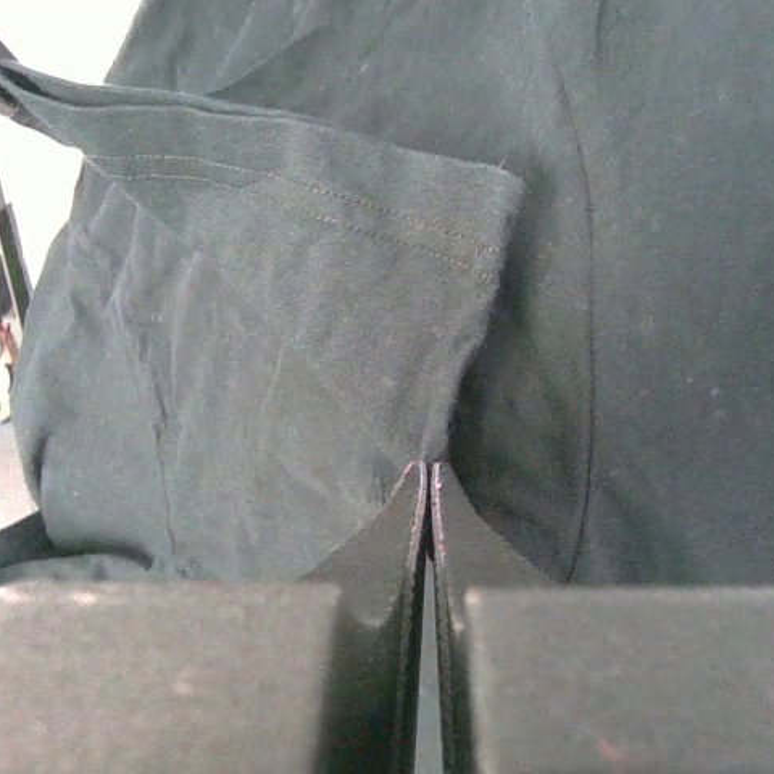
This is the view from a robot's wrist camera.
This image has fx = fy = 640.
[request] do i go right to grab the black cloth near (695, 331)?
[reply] Yes
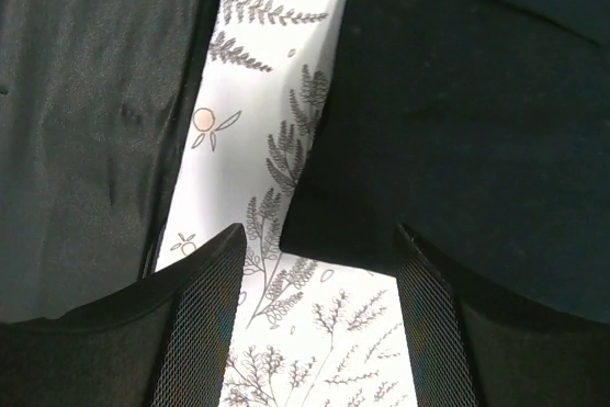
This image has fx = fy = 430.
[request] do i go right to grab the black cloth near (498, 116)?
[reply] Yes
